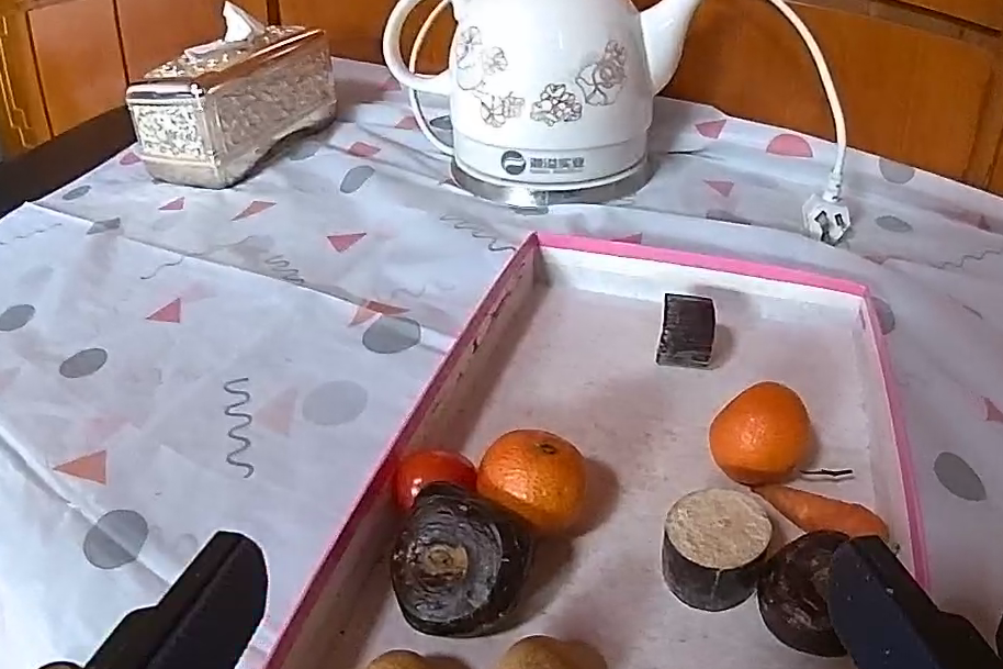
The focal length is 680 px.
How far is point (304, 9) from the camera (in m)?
0.684
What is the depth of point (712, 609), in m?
0.212
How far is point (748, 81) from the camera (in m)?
0.531
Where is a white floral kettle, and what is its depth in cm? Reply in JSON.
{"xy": [552, 84], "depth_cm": 41.7}
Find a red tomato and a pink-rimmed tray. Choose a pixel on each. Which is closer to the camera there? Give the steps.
Red tomato: at (424, 472), depth ≈ 22.7 cm
Pink-rimmed tray: at (890, 407), depth ≈ 26.0 cm
Compare the depths: 22.7 < 26.0
Closer: red tomato
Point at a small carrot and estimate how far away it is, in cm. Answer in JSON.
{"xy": [824, 508], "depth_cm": 23.3}
